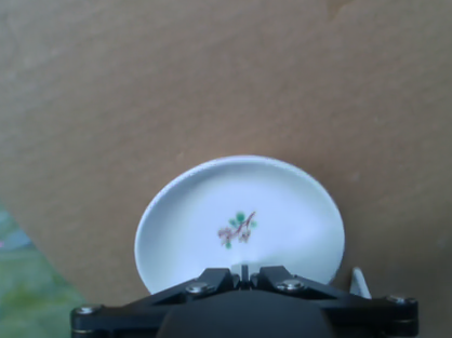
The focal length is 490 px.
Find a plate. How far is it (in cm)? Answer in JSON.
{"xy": [244, 213], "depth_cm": 23.3}
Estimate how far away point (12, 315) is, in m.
0.28
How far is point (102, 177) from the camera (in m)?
0.24
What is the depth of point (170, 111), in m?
0.22
